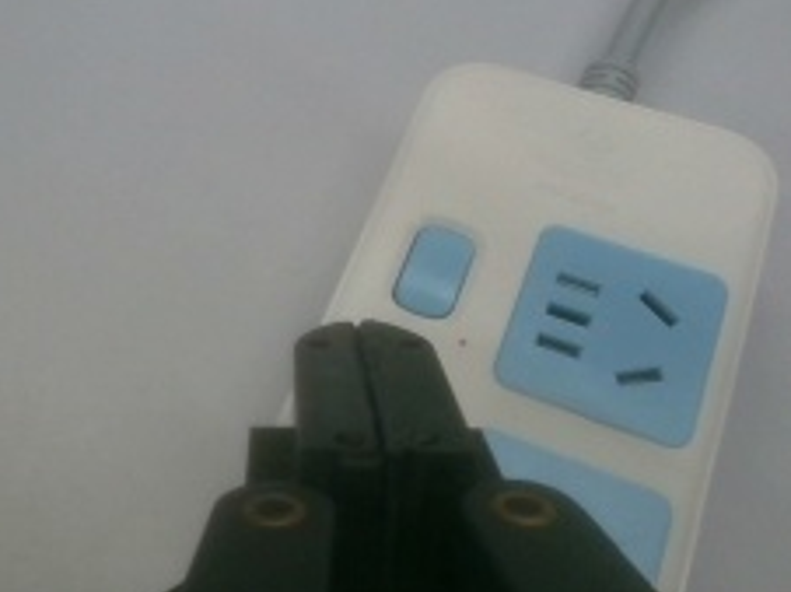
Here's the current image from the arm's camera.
**Of the white power strip or the blue switch, which would a left-moving sweep hit last?**
the blue switch

**To push the white power strip off the farther of the photo's left and right edges, which side of it do I poke, right or left?**
right

